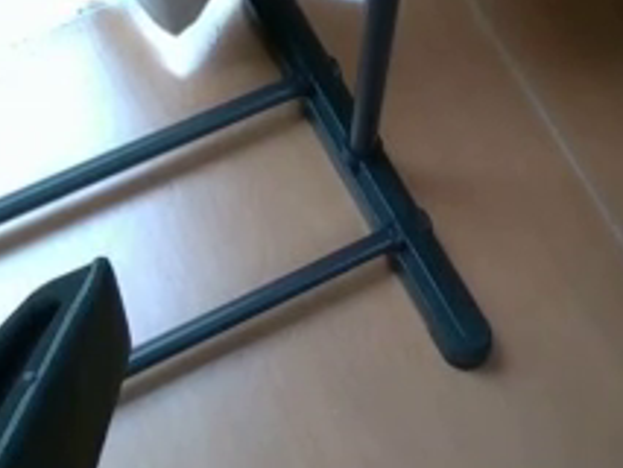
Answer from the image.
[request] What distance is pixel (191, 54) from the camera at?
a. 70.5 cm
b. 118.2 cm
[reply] a
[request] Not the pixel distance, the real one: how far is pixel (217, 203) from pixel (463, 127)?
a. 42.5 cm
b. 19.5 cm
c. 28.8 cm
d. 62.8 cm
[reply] b
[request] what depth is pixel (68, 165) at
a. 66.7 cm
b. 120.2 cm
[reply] a
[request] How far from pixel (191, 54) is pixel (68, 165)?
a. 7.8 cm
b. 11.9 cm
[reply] b
